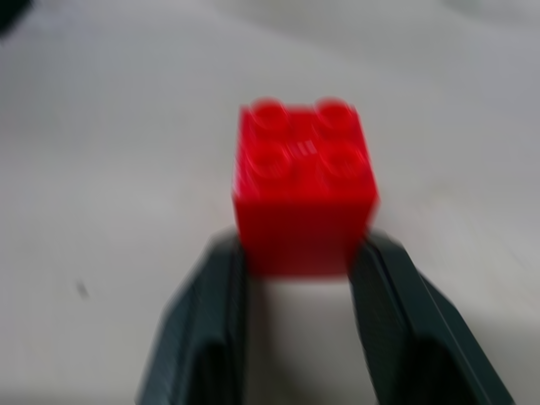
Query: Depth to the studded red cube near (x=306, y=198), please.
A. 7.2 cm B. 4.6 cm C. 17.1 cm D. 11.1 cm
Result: A
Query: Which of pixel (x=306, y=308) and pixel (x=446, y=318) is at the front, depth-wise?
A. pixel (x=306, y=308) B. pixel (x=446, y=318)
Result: B
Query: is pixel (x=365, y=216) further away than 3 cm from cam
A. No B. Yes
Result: B
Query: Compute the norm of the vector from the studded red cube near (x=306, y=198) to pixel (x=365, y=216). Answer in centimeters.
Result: 1.5 cm
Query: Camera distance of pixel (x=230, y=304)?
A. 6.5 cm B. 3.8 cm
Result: A
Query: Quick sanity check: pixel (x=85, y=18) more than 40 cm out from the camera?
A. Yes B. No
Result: B
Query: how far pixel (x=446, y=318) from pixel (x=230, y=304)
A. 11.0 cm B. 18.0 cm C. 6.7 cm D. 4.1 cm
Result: D
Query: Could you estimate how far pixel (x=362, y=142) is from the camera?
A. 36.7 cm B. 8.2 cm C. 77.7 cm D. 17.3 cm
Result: B
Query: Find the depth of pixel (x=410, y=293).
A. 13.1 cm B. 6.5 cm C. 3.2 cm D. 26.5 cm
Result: B
